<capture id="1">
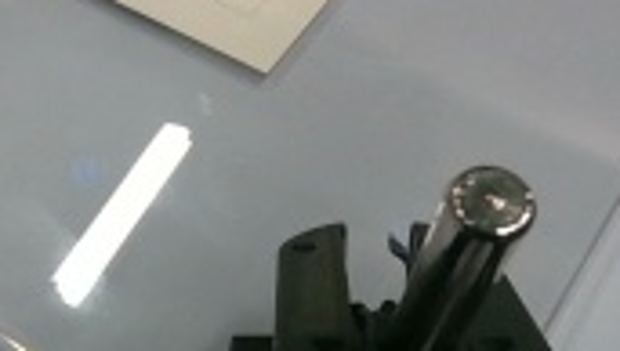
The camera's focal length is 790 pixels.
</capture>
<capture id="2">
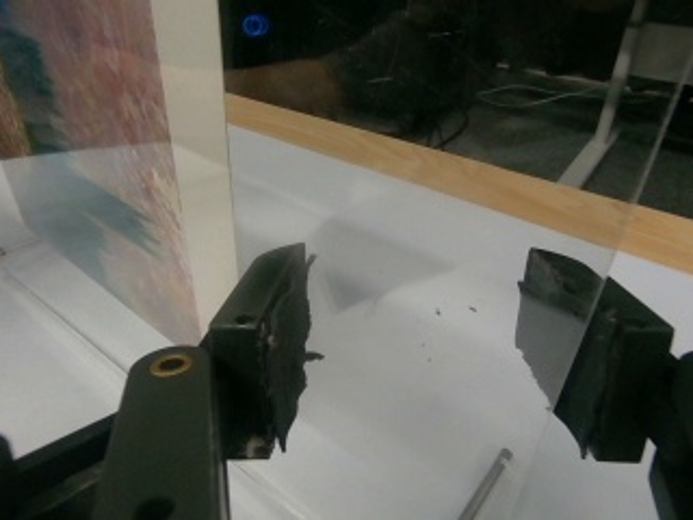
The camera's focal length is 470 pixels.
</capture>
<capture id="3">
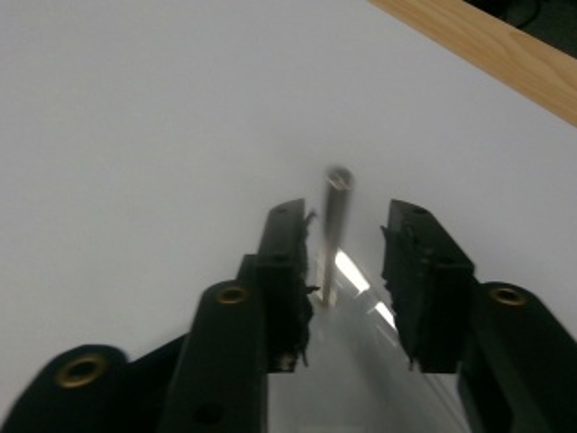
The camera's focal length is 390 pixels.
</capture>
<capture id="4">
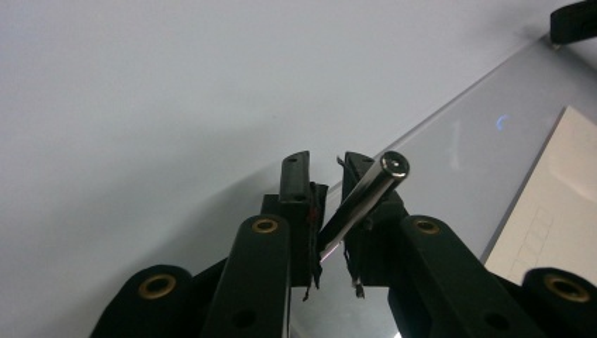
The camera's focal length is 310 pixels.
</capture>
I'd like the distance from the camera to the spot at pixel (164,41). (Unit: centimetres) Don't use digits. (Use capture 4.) fifteen centimetres
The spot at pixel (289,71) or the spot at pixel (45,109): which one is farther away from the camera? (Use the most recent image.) the spot at pixel (289,71)
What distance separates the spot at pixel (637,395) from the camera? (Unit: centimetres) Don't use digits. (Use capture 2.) seven centimetres
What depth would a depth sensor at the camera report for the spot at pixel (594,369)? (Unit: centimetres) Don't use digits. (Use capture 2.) eight centimetres
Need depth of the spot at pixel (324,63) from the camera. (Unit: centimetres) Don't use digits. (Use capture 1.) sixteen centimetres
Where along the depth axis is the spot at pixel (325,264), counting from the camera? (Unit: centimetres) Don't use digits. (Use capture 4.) twelve centimetres
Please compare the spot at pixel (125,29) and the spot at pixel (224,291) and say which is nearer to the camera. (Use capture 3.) the spot at pixel (224,291)
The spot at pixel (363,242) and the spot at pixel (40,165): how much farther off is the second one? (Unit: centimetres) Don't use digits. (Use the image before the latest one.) three centimetres
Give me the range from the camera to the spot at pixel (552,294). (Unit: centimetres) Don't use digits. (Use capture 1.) thirteen centimetres
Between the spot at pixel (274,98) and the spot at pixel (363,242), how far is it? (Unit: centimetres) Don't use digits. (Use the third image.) ten centimetres
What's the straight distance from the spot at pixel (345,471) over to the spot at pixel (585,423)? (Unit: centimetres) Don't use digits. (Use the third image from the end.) fifteen centimetres
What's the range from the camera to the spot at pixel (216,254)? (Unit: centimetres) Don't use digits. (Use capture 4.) eleven centimetres
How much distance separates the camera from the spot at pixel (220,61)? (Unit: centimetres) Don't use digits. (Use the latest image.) sixteen centimetres
